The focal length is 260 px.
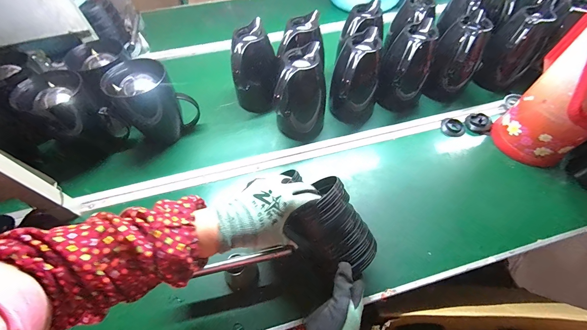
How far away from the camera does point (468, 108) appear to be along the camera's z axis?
0.709m

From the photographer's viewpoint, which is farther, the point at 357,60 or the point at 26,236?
the point at 357,60

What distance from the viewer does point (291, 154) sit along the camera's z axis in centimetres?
63.8

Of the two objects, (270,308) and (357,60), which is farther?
(357,60)

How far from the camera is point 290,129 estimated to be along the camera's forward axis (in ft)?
2.208

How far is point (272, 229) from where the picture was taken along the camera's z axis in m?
0.351

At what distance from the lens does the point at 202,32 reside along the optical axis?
105.6 cm

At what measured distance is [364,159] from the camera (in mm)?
645

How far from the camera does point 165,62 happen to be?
0.825 meters

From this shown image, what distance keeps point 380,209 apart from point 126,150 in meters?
0.656

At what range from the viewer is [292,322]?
446 mm

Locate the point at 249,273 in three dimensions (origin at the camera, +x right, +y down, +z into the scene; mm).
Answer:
(-83, 206, 490)

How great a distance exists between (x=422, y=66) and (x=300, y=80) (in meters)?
0.318

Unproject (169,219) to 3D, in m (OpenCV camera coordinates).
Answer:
(-0.148, 0.065, 0.309)

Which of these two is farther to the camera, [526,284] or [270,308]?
[526,284]

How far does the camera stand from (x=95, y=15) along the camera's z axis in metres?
0.746

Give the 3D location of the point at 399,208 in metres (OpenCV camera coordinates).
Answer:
(0.241, 0.098, 0.589)

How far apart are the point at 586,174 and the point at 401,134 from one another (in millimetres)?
395

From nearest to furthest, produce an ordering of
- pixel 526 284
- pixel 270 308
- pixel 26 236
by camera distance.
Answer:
pixel 26 236 → pixel 270 308 → pixel 526 284

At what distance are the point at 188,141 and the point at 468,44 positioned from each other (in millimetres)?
713

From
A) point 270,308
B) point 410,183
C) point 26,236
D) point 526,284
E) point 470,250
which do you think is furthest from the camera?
point 526,284

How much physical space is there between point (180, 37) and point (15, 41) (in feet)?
1.569

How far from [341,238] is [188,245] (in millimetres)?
222
